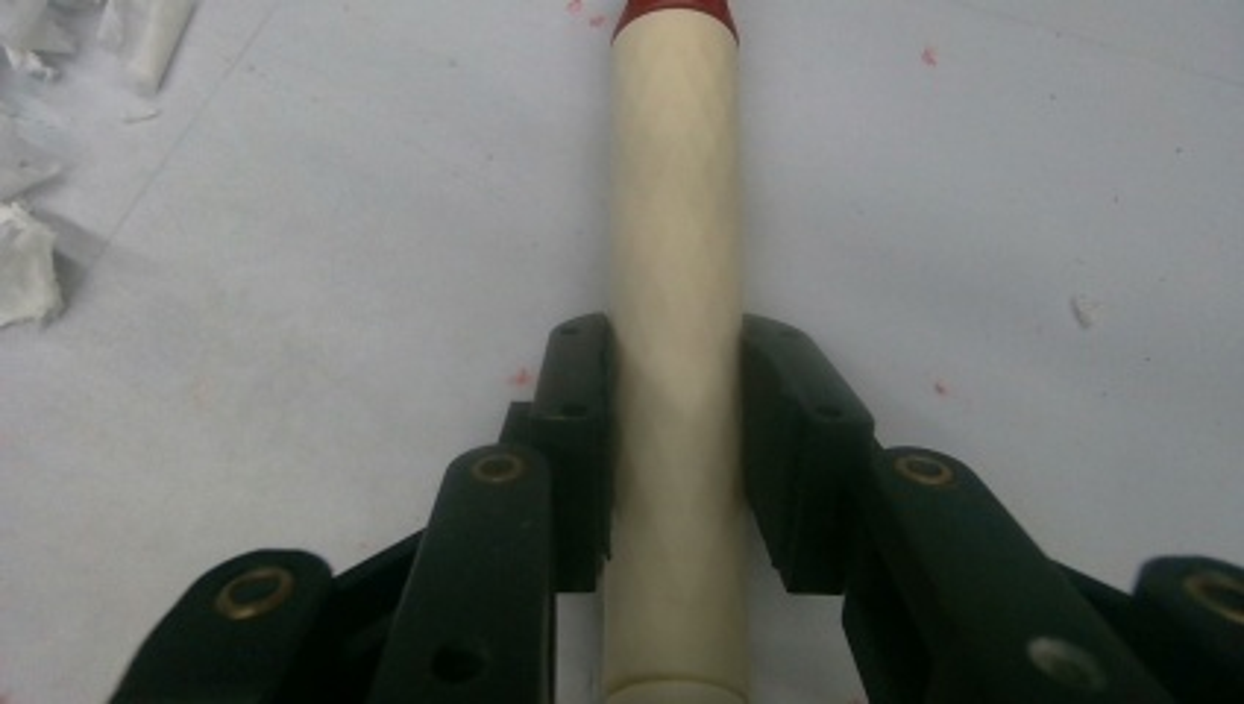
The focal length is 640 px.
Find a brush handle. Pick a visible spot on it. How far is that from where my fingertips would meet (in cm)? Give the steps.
Where the fingertips would meet: at (671, 388), depth: about 11.2 cm
Brush handle: at (673, 221), depth: about 9.3 cm
Ahead = object depth - fingertip depth = 9.3 - 11.2 = -1.9 cm
Right of the fingertips: about -0.1 cm
Down from the fingertips: about -2.6 cm
Distance = sqrt(ahead^2 + right^2 + down^2) = sqrt((-1.9)^2 + (-0.1)^2 + (-2.6)^2) = 3.2 cm
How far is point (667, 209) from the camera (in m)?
0.094
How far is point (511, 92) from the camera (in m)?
0.131
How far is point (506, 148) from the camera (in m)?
0.127
